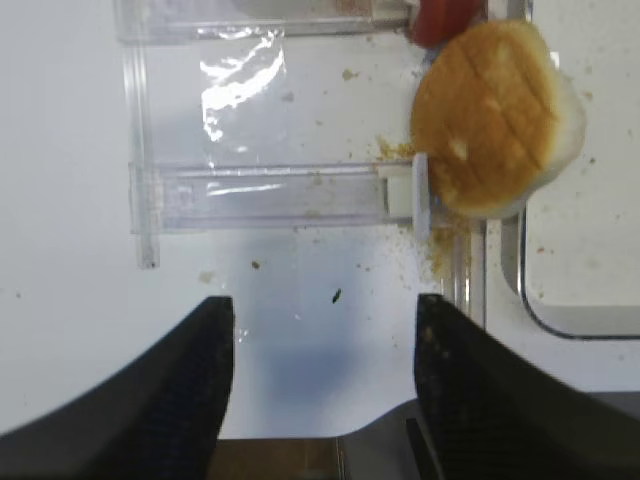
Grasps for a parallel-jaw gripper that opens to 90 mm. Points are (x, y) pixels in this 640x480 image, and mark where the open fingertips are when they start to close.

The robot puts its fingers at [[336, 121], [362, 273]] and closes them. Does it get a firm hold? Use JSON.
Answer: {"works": false, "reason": "misses"}

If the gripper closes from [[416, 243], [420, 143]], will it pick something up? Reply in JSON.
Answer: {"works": true}

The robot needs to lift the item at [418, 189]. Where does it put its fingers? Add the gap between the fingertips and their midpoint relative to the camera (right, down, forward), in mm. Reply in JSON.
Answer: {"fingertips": [[359, 196], [442, 192]], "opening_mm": 41, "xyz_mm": [39, -11, 241]}

